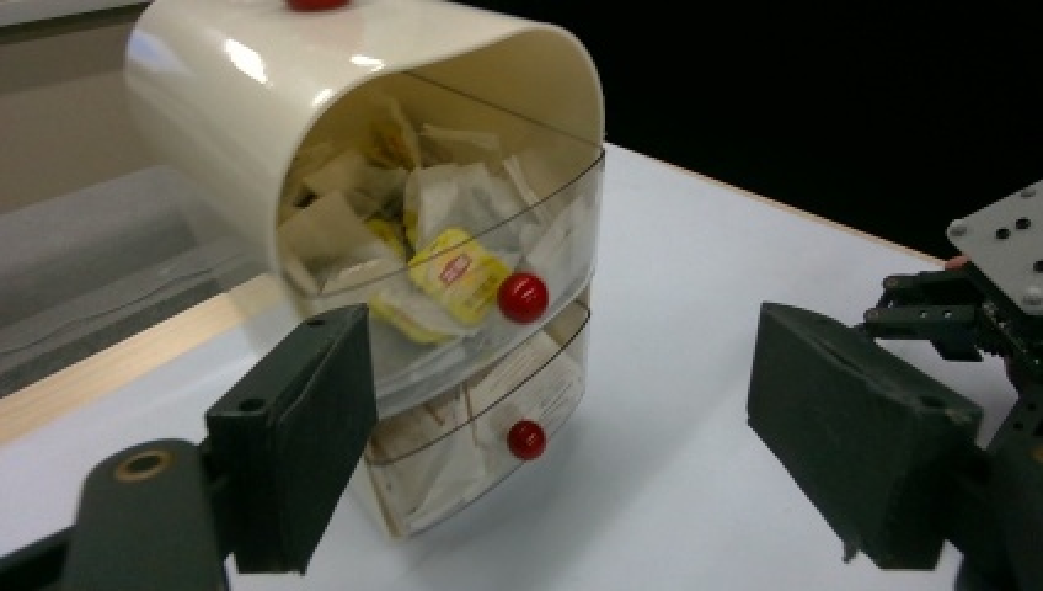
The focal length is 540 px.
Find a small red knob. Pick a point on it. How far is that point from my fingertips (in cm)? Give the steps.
Where the fingertips would meet: pixel (567, 331), depth ≈ 11.4 cm
Small red knob: pixel (522, 296), depth ≈ 17.3 cm
Forward = object depth - fingertip depth = 17.3 - 11.4 = 5.9 cm
Right of the fingertips ≈ -0.9 cm
Down from the fingertips ≈ -0.7 cm
Total distance = sqrt(forward^2 + right^2 + down^2) = sqrt(5.9^2 + (-0.9)^2 + (-0.7)^2) = 6.0 cm
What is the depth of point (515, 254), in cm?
18.5
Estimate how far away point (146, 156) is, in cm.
129.4
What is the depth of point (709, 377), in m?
0.326
